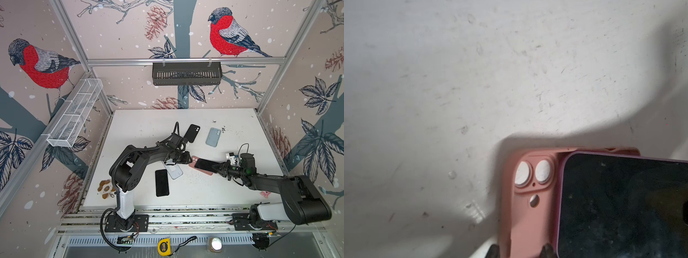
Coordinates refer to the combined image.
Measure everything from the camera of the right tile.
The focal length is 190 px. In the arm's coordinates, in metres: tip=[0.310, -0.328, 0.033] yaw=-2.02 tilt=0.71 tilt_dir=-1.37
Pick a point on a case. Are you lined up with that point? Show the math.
Case: pixel (529, 231)
Where the gripper would land if it went straight down: (504, 242)
Gap right in the picture ≈ 0.017 m
Gap up in the picture ≈ 0.001 m
Picture right, in the arm's axes = (cos(yaw), sin(yaw)) = (cos(-2.02), sin(-2.02)) = (-0.434, -0.901)
Picture up, in the arm's axes = (-sin(yaw), cos(yaw)) = (0.901, -0.434)
Move = gap right × picture right + gap up × picture up = 0.017 × (-0.434, -0.901) + 0.001 × (0.901, -0.434) = (-0.006, -0.016) m
Goal = tip + move = (0.310, -0.328) + (-0.006, -0.016) = (0.304, -0.344) m
Distance to move = √((-0.006)² + (-0.016)²) = 0.017 m
Lined up (within 0.02 m)? 0.017 < 0.02, so yes
